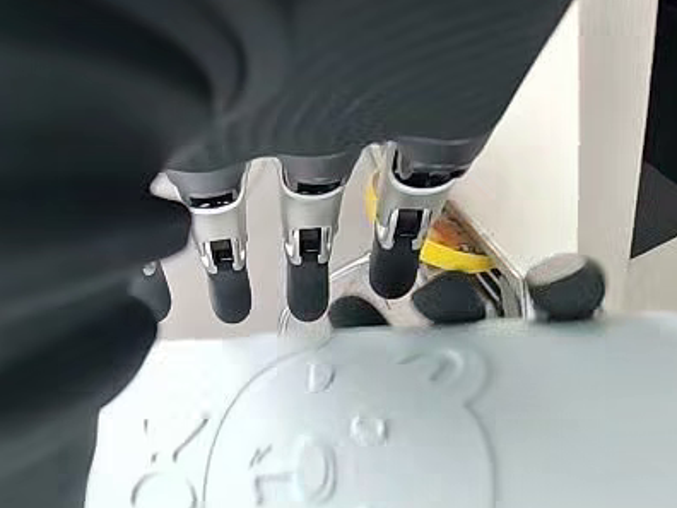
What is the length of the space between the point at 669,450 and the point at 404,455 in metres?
0.048

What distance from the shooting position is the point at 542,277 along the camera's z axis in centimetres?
13.2

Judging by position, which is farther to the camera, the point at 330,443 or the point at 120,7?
the point at 330,443

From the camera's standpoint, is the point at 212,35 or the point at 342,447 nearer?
the point at 212,35

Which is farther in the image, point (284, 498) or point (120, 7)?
point (284, 498)

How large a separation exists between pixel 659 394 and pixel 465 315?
0.040 meters

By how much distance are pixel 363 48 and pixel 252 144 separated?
0.023 m

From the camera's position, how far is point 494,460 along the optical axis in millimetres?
106

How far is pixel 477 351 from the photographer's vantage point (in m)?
0.123

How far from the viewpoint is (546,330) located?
12.8cm

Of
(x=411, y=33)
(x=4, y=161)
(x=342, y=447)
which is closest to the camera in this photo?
(x=4, y=161)

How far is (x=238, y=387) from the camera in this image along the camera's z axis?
0.376ft

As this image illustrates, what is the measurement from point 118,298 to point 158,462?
0.054m

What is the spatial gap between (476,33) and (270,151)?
0.034 metres

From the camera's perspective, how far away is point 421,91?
0.298 feet

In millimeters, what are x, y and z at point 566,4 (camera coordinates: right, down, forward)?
(31, -34, 85)

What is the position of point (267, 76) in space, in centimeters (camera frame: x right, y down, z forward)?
(-1.0, -2.4, 7.6)

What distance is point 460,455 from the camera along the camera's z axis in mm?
106

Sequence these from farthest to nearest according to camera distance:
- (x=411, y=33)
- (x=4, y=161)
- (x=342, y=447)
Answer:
(x=342, y=447)
(x=411, y=33)
(x=4, y=161)

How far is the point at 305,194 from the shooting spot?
13.3 centimetres

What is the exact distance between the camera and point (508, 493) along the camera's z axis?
0.332 ft

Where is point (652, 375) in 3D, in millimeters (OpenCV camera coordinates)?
(63, 25, 120)

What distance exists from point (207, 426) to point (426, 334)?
54mm
